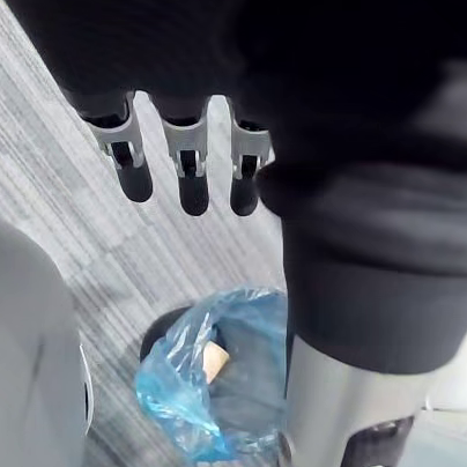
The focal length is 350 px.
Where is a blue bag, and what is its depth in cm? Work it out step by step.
Pixel: (205, 414)
Edge pixels: (210, 297), (210, 461)
Span in pixels = 461 − 297 = 164 px
Physical span ≈ 18.4 cm
Distance = focal length × physical span ÷ span in pixels = 350 × 18.4 ÷ 164 = 39.3 cm
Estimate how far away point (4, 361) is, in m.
0.175
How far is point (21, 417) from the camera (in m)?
0.182
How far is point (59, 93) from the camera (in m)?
0.550
